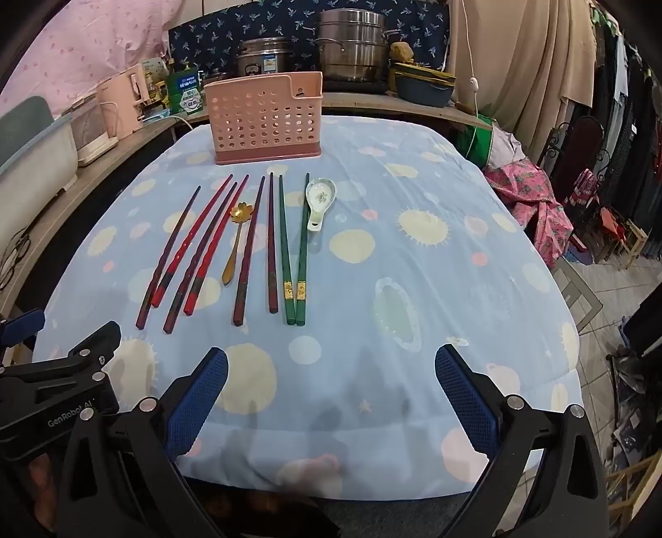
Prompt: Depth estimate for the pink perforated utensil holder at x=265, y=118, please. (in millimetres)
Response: 332

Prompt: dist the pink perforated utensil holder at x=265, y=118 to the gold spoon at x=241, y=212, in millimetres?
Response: 180

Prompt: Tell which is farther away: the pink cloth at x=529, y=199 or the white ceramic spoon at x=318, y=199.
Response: pink cloth

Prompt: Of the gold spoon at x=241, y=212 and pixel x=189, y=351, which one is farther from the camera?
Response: gold spoon at x=241, y=212

